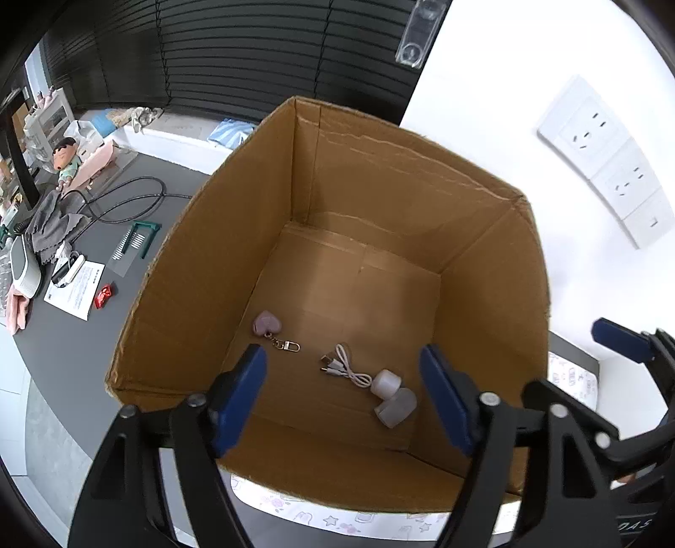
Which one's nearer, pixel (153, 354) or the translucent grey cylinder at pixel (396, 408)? pixel (153, 354)
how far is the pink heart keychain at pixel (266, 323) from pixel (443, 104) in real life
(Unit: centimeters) 30.9 cm
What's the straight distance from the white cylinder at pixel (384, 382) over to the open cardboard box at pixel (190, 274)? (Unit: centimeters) 23.8 cm
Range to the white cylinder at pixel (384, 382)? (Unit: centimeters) 28.6 cm
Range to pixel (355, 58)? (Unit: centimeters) 20.9 cm
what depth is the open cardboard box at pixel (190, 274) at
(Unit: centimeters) 16.2 cm
